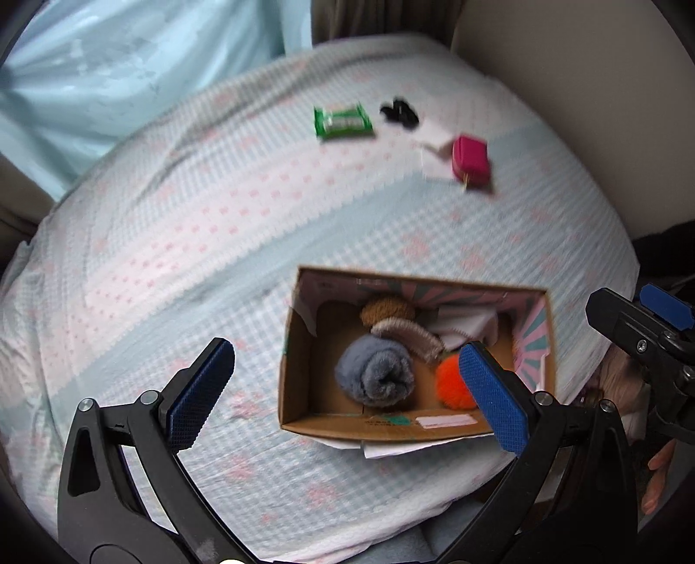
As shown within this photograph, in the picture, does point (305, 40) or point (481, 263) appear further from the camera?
point (305, 40)

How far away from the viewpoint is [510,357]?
325mm

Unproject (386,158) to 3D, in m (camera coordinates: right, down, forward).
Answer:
(0.071, -0.197, 0.459)

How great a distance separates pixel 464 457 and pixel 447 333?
18.9 cm

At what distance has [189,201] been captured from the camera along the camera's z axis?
16.73 inches

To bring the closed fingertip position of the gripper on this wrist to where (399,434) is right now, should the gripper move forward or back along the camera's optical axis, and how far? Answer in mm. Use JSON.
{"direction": "forward", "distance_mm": 88}

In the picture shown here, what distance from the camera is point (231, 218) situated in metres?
0.412

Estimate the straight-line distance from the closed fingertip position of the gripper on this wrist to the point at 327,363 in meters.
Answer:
0.217

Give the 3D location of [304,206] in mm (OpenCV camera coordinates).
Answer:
(-69, -96, 421)

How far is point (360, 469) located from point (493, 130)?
2.320 feet

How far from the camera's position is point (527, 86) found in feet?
1.944

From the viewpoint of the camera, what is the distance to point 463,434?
0.210m

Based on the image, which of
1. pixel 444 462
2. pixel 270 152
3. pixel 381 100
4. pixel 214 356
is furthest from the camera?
pixel 381 100

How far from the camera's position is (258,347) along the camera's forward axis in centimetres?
34.2

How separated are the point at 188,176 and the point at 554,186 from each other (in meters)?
0.783

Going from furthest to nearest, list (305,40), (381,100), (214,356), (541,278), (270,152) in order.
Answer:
(305,40)
(381,100)
(270,152)
(541,278)
(214,356)

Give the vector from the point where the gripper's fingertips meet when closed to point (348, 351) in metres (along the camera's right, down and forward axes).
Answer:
(0.001, 0.064, 0.170)

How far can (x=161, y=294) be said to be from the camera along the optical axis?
0.361 meters

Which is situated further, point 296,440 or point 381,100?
point 381,100

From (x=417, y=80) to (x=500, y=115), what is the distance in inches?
9.15

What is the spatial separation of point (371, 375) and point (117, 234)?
1.806 feet

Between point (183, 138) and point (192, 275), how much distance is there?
12.87 inches

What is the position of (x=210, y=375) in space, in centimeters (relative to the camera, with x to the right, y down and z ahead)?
(-5.2, 4.1, 8.5)

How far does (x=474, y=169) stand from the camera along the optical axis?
1.343 ft

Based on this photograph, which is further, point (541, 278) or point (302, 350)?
point (541, 278)

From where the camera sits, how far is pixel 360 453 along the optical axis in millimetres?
290

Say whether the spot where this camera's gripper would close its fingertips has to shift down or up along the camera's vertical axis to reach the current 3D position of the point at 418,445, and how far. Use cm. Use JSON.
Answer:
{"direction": "down", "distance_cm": 14.1}
